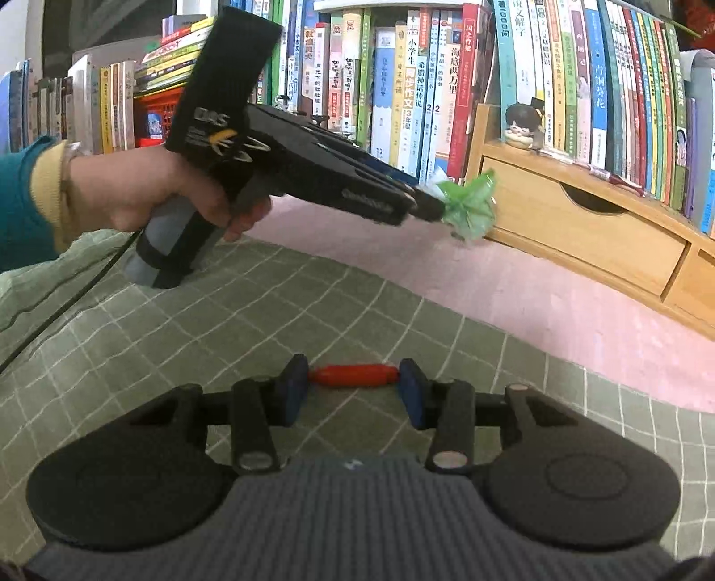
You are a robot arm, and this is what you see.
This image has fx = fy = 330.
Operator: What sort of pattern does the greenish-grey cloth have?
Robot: It has a grid of pale lines crossing over it.
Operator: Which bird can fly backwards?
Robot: The hummingbird
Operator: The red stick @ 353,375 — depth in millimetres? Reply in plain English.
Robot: Estimated at 156 millimeters.
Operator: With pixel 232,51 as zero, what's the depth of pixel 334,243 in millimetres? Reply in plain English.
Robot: Just about 161 millimeters.
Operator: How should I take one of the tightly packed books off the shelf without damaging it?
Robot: Grip both sides of the spine
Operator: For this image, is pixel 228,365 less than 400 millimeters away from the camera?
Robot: yes
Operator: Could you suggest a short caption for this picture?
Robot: Robotic grippers at work near a bookshelf
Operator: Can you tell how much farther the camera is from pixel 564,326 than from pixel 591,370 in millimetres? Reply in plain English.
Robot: I'd say 36 millimeters.
